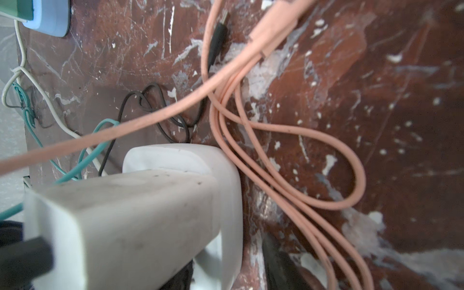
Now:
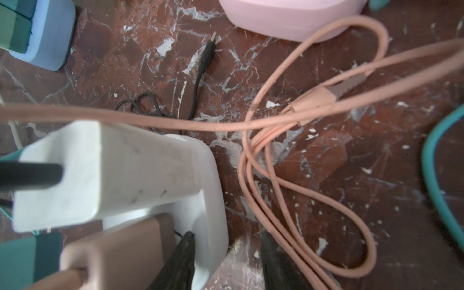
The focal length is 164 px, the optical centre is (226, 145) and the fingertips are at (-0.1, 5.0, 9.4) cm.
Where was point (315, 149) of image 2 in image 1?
[322, 47]
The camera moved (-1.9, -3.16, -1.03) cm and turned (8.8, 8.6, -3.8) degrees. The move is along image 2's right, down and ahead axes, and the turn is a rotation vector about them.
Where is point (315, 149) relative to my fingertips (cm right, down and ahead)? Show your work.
Same point in image 1: (322, 47)
Lens distortion: small
Corrected for the turn = (322, 47) rotated by (-8.8, -8.6, 3.8) degrees = (291, 89)
Parallax in y = 89 - 149 = -60 px
Pixels from centre = 89 - 145 = -56 px
Depth = (focal length * move down - pixels from centre * move ahead) / parallax = (164 * (-3.16) - (-56) * (-1.03)) / (-60) = (-518.24 - 57.68) / (-60) = -575.92 / (-60) = 9.6 cm
Right of the camera = (x - centre x) * depth / focal length = (315 - 226) * 9.6 / 164 = 5.2 cm
Down from the camera = (y - centre y) * depth / focal length = (149 - 145) * 9.6 / 164 = 0.2 cm
From the fingertips = (right, down, depth) - fingertips = (5.2, 0.2, 9.6) - (-0.1, 5.0, 9.4) = (5.3, -4.8, 0.2) cm
Between the fingers? no
